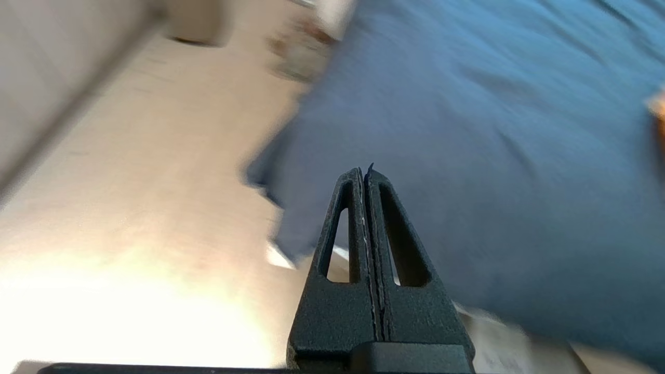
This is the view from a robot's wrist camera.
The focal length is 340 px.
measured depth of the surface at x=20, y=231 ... 32.1 inches.
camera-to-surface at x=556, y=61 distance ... 16.1 inches.
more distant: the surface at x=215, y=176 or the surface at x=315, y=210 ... The surface at x=215, y=176.
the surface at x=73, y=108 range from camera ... 37.3 inches.
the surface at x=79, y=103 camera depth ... 37.9 inches.
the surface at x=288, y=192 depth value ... 16.4 inches.
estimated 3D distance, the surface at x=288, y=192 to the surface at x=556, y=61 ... 14.3 inches.
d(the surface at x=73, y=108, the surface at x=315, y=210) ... 36.7 inches.
